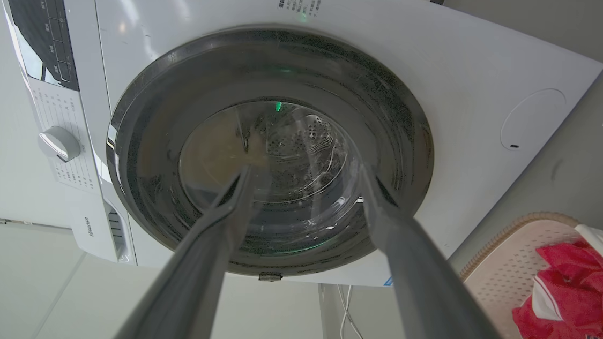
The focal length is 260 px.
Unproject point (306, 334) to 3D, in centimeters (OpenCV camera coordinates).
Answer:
(2.6, 86.1, 140.7)

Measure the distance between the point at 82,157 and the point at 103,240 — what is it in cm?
18.5

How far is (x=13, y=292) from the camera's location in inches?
42.85

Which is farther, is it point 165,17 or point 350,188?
point 350,188

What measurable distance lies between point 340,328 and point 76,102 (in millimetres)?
1325

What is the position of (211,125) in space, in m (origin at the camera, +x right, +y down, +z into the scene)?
(-0.132, -0.065, 0.386)

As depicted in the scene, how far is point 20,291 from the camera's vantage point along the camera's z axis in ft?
3.620

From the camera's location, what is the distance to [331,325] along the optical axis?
1377mm

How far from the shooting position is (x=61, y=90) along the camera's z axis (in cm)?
35.9

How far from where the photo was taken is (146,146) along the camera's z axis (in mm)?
362

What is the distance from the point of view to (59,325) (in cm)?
107.1

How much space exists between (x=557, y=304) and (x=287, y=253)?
44.5cm

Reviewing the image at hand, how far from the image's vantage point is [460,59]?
35.8 cm

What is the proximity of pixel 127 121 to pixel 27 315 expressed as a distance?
134.1 cm

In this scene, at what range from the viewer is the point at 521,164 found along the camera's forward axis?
1.586ft

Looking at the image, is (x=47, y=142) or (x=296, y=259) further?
(x=296, y=259)

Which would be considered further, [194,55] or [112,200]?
[112,200]

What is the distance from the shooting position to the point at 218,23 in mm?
305

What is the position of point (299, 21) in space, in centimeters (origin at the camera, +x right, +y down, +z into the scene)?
(-0.3, -17.7, 30.8)

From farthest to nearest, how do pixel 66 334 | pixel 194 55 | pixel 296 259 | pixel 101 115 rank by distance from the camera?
pixel 66 334, pixel 296 259, pixel 101 115, pixel 194 55

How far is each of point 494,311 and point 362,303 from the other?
0.692 metres

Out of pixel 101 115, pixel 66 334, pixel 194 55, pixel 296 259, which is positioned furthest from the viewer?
pixel 66 334
